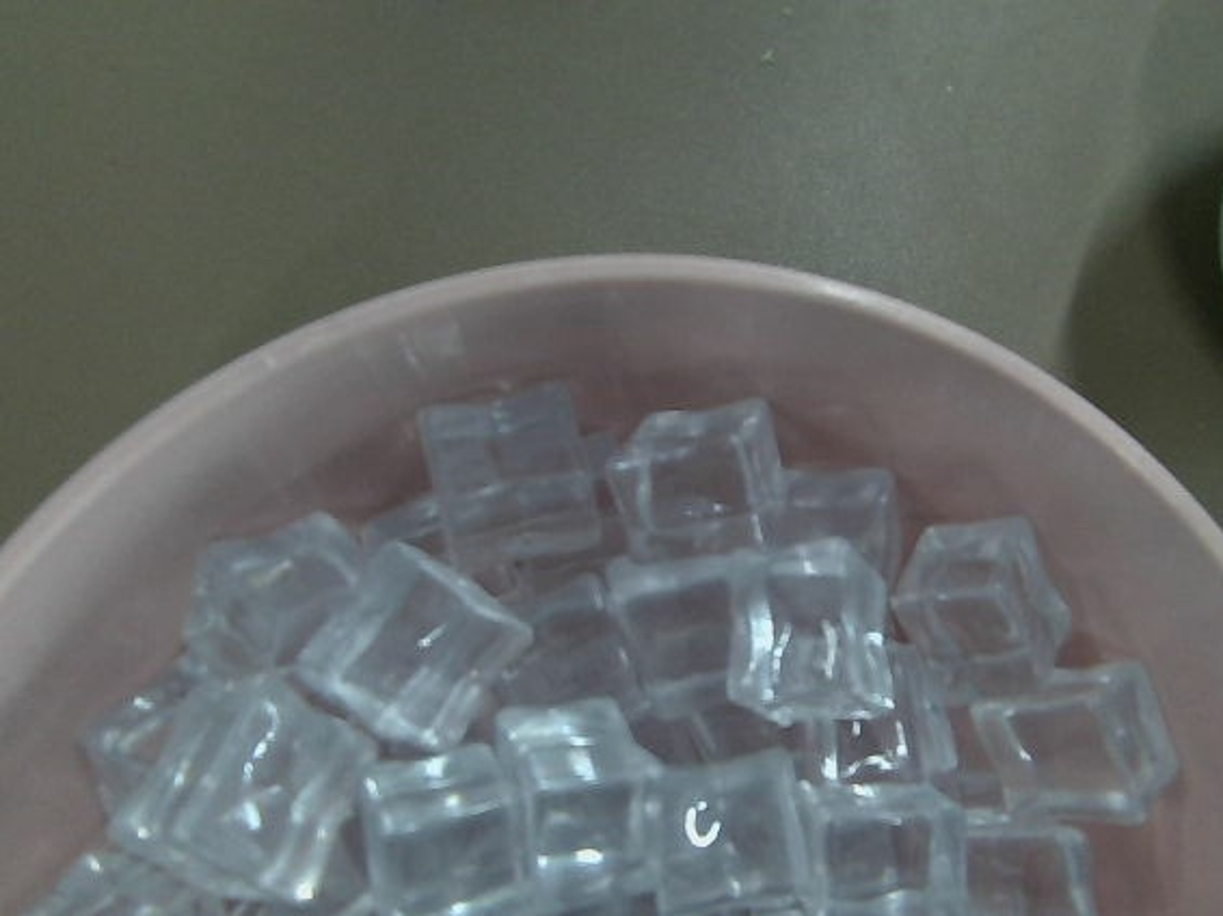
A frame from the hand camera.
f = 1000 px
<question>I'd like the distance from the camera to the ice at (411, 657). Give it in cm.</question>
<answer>14.7 cm</answer>
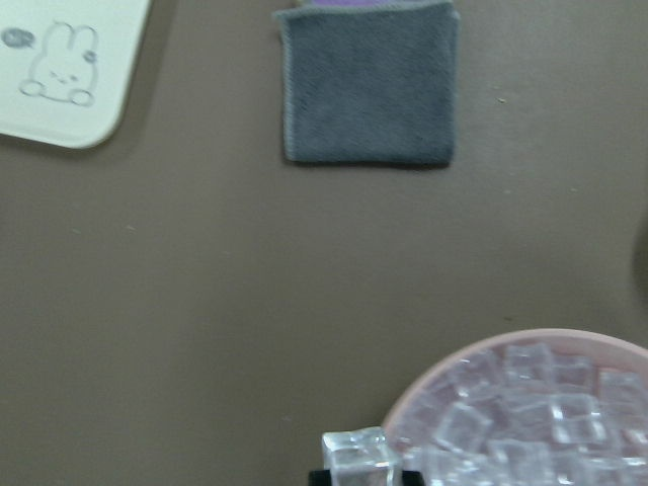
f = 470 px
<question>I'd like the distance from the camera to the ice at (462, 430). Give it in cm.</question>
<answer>25.5 cm</answer>
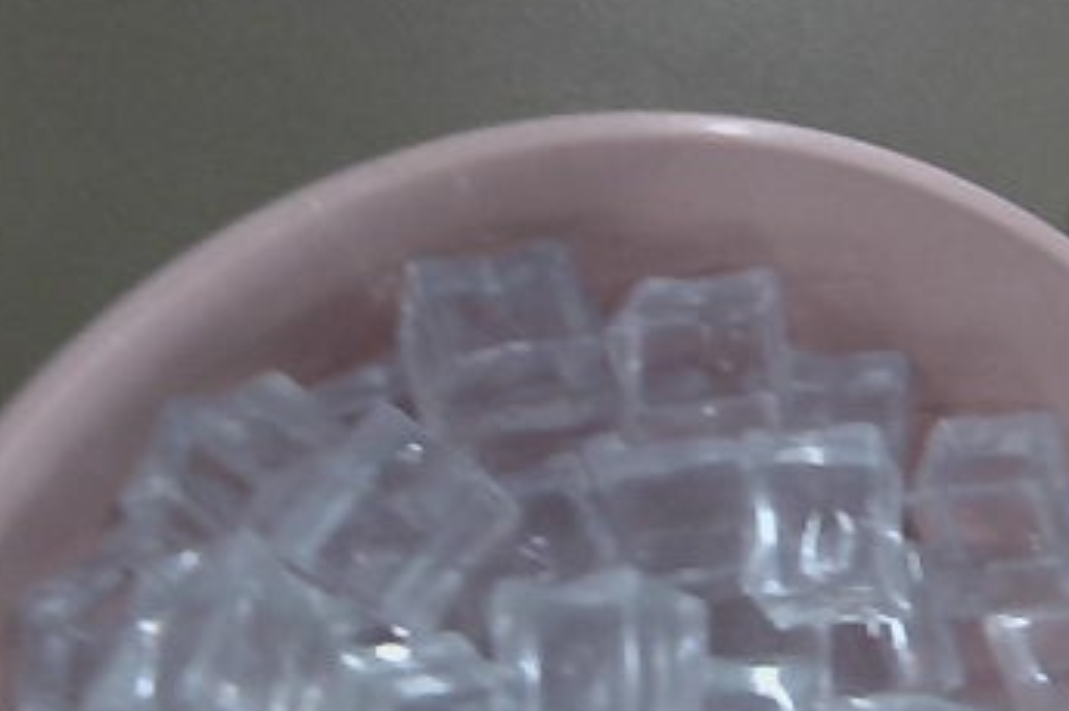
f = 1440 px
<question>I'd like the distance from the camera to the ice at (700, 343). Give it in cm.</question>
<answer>21.1 cm</answer>
